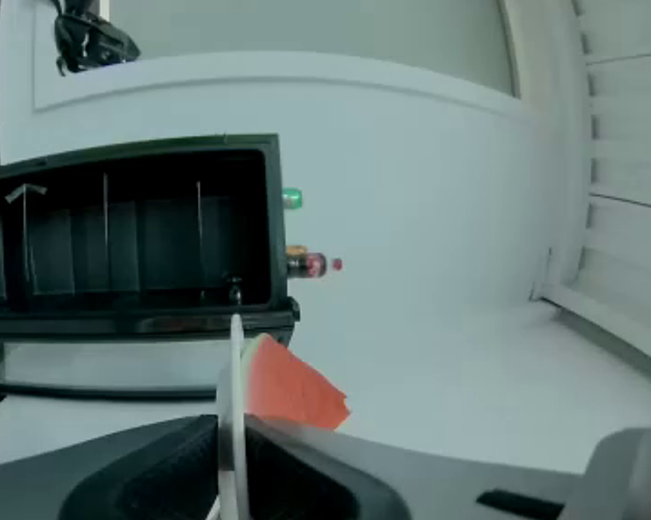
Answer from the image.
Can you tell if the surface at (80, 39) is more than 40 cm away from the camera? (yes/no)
yes
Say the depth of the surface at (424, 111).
It's about 110.5 cm away.
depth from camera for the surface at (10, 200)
Around 38.7 cm.
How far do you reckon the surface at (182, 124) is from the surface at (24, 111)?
Best guess: 64.1 cm.
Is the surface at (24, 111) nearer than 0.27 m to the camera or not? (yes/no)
no
